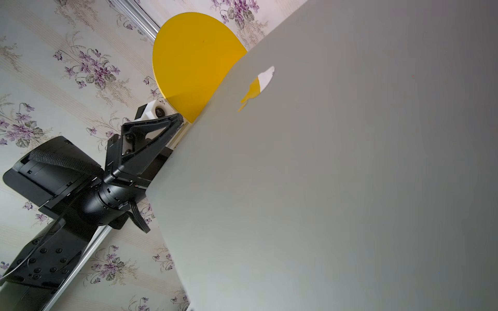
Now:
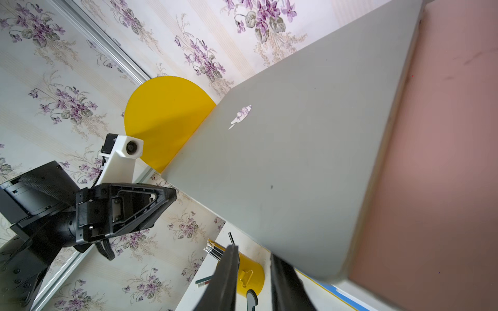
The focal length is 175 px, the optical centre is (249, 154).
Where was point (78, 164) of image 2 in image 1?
[104, 131]
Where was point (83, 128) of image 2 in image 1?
[108, 94]
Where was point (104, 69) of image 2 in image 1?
[124, 30]
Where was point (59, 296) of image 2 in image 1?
[95, 259]
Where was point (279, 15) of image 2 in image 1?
out of view
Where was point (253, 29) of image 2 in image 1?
out of view
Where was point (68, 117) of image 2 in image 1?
[93, 81]
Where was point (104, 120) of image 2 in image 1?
[127, 86]
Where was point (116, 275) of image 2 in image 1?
[145, 242]
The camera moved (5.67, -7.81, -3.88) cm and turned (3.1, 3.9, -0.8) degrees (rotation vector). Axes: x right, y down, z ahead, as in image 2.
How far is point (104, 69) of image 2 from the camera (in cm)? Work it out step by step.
Same point in image 1: (124, 30)
Lens distortion: small, but non-square pixels can throw off triangulation
Depth by eye: about 59.7 cm
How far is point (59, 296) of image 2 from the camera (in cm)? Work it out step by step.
Same point in image 1: (95, 259)
Lens distortion: small, but non-square pixels can throw off triangulation
Depth by eye: about 54.2 cm
